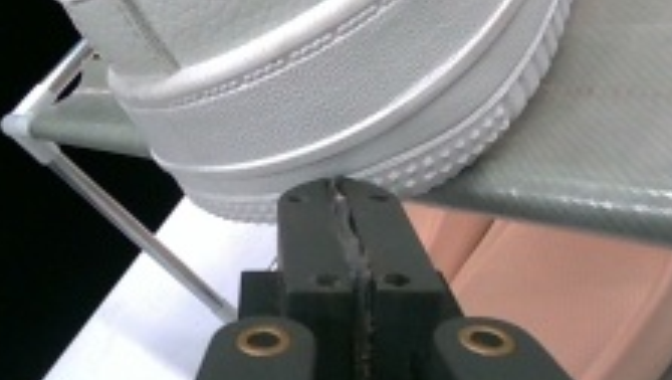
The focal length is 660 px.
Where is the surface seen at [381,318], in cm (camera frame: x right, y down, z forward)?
(0.5, 1.6, 8.1)

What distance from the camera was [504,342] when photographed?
0.241 ft

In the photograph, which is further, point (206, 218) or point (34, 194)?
point (34, 194)

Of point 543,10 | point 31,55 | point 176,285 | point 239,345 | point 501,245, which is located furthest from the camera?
point 31,55

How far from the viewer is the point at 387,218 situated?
0.327 feet

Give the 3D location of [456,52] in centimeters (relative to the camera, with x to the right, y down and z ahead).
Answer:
(1.8, -2.1, 10.2)

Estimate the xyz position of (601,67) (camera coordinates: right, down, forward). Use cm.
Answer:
(4.4, -2.0, 11.3)

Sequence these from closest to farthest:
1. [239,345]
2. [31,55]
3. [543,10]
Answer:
1. [239,345]
2. [543,10]
3. [31,55]

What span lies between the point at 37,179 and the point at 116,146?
98.6 centimetres

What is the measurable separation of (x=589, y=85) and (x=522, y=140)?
27mm

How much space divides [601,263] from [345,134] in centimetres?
19.2

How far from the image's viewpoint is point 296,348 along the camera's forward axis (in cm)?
7.0

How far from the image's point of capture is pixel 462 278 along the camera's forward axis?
0.301 meters

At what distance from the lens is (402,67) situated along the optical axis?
4.08 inches

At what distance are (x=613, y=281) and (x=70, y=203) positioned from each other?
1.061m

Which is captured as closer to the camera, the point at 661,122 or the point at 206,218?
the point at 661,122

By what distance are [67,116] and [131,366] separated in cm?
23.9

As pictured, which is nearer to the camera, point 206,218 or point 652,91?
point 652,91

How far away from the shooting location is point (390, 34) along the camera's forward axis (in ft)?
0.323

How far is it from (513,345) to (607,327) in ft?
0.658

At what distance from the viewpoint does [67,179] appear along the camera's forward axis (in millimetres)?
319

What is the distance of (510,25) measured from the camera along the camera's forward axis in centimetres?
10.3

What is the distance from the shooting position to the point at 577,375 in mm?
245
